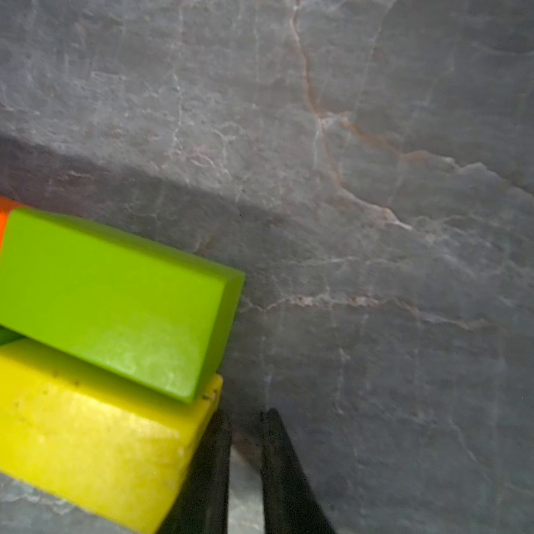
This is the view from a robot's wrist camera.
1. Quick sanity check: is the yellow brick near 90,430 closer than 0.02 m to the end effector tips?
no
